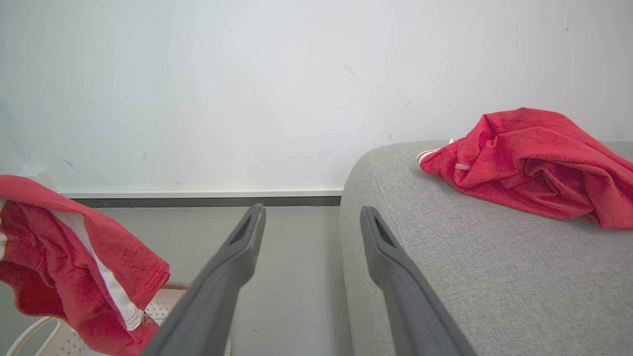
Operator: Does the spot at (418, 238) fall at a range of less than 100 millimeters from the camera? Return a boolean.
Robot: false
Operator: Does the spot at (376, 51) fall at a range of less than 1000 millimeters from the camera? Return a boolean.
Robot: true
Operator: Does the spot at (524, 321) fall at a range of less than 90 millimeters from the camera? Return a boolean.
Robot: false
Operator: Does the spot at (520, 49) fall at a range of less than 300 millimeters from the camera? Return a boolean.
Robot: false
